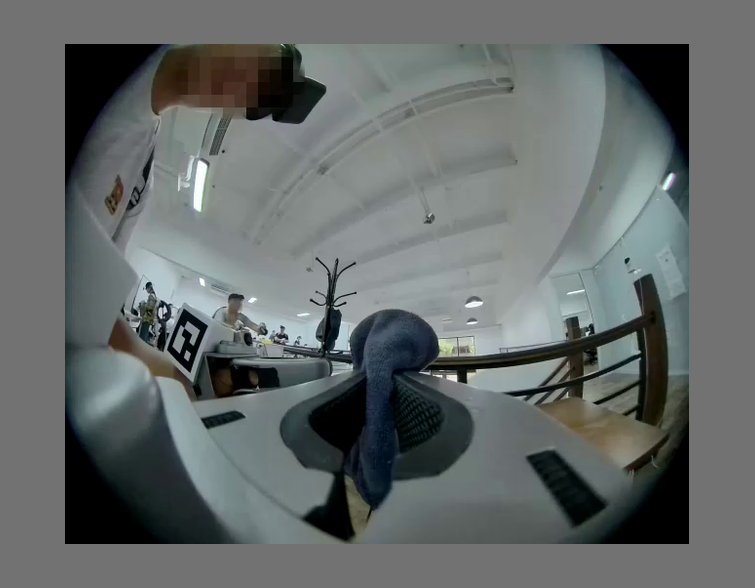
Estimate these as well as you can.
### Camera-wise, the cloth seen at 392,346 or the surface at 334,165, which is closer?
the cloth seen at 392,346

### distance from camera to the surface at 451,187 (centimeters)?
approx. 268 centimetres

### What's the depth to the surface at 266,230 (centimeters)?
approx. 345 centimetres

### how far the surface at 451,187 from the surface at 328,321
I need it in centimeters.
approx. 366 centimetres

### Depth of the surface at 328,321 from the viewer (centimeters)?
approx. 121 centimetres

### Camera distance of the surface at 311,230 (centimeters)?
approx. 379 centimetres

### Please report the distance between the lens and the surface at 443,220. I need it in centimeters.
approx. 351 centimetres

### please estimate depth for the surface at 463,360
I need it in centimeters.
approx. 84 centimetres

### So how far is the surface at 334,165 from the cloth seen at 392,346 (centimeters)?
approx. 342 centimetres

